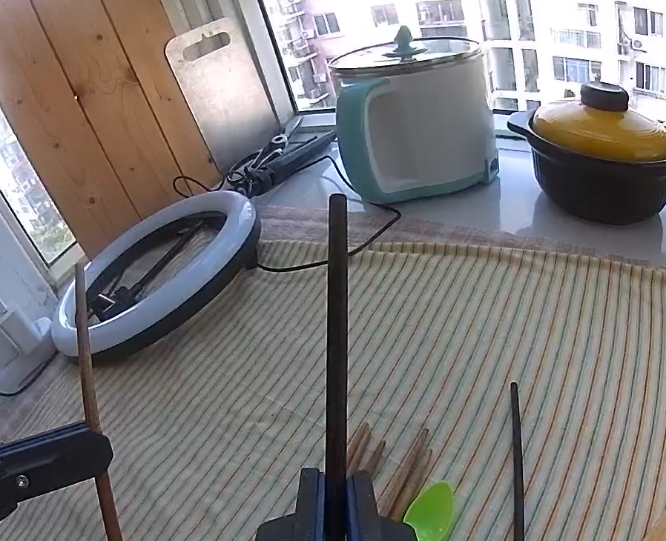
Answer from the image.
distance from camera to the surface at column 78, row 525? (Unit: inches) A rough figure will do. Return JSON.
=> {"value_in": 10}
depth check: the surface at column 404, row 333 vs the surface at column 283, row 120, which is farther
Return JSON.
=> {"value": "surface at column 283, row 120"}
How far is the surface at column 283, row 120 away from the surface at column 635, row 137? (Unit: inches) A rough figure will do. Return JSON.
=> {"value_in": 22}
Tell me which of the surface at column 635, row 137 and the surface at column 420, row 465 is more distant from the lens. Return JSON.
=> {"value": "surface at column 635, row 137"}
the camera and the surface at column 464, row 258 less than 6.5 inches apart? Return JSON.
=> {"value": false}
Compute the depth of the surface at column 478, row 524 in camera coordinates. (Unit: inches) A rough figure will do. Return JSON.
=> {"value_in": 8}
How far is the surface at column 78, row 525 located from the surface at column 420, row 465? (Unit: inches) A rough figure will do. Return JSON.
=> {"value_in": 10}
I want to know how far the surface at column 464, row 258 is from the surface at column 404, row 333. (Unit: inches) A rough figure will do. Return JSON.
=> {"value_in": 4}
